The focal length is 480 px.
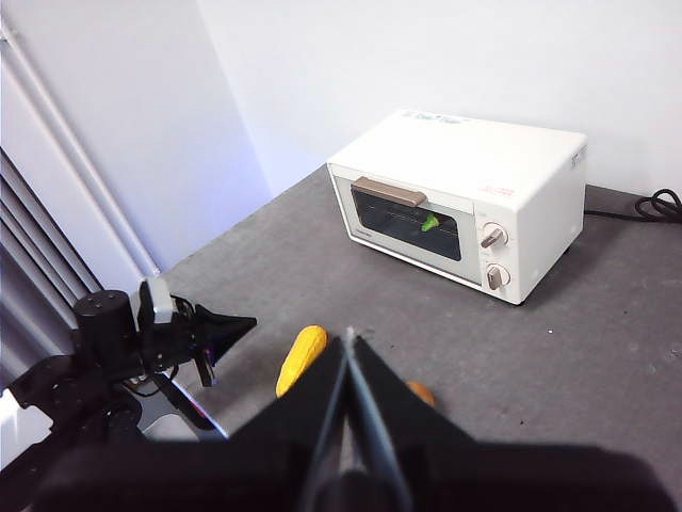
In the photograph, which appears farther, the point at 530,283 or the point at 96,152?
the point at 96,152

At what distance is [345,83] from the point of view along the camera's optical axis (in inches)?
46.81

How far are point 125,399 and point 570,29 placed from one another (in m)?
0.84

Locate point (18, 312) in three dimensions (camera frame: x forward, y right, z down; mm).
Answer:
(1450, -995, 173)

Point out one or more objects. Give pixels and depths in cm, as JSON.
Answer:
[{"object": "oven", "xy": [469, 161], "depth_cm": 71.2}]

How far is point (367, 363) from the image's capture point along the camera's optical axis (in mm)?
110

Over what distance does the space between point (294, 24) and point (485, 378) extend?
0.96 meters

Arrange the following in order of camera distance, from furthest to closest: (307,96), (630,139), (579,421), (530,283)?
(307,96) > (630,139) > (530,283) > (579,421)

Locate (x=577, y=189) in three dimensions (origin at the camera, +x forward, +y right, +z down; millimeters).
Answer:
(725, 342, -98)

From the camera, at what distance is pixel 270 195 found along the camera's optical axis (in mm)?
1861

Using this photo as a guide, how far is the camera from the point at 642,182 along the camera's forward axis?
2.787ft

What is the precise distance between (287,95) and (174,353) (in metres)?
0.99

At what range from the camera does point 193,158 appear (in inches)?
63.87

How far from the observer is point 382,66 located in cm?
107.4

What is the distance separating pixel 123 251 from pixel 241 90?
654mm

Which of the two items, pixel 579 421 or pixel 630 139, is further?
pixel 630 139

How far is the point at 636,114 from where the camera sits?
782 mm

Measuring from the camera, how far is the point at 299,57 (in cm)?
124.4
